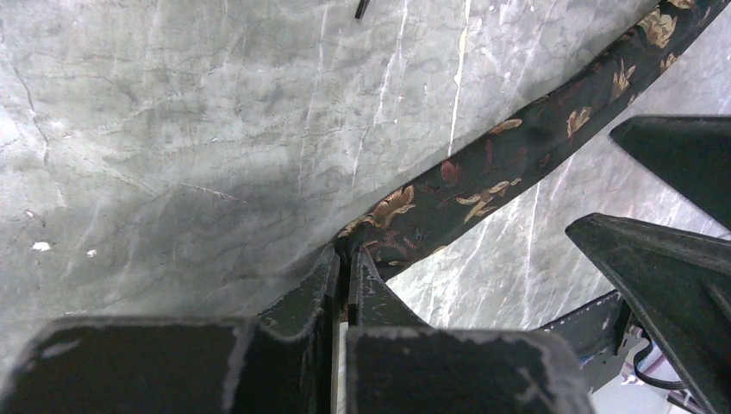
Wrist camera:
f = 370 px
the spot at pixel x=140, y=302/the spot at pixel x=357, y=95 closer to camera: the spot at pixel x=140, y=302
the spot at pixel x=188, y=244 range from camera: 120 mm
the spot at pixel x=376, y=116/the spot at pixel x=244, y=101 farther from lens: the spot at pixel x=376, y=116
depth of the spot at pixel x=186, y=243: 120 mm
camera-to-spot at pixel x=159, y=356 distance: 32 mm
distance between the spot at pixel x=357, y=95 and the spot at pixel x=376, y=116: 12 mm
